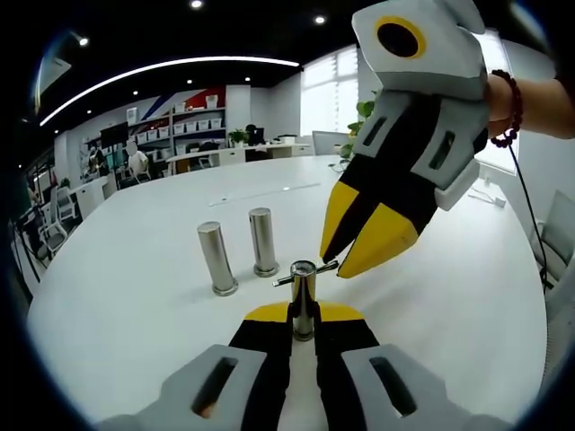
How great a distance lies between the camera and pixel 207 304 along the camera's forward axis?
0.464 ft

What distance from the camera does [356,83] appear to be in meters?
2.61

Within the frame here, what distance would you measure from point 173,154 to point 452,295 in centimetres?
544.0

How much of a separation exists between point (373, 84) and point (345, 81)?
2.606 feet

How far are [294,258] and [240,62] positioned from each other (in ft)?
18.00

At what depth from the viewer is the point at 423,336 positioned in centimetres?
10.5

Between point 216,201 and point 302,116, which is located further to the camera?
point 302,116

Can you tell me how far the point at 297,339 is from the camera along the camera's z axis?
0.12 meters

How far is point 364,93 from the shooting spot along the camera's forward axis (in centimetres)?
243.4

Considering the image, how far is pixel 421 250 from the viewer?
0.702ft

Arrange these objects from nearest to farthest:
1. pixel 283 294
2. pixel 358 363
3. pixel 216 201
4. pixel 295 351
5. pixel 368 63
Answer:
1. pixel 358 363
2. pixel 368 63
3. pixel 295 351
4. pixel 283 294
5. pixel 216 201

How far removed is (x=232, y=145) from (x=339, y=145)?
229.3cm

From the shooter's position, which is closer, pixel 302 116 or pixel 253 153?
pixel 253 153

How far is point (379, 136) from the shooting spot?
101 millimetres

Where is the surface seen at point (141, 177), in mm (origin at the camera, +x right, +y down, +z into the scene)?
(-3413, -901, 2998)

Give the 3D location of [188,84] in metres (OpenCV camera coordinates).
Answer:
(-3.187, -3.854, 3.748)

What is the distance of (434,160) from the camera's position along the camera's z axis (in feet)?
0.24

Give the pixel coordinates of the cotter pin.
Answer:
[288, 278]
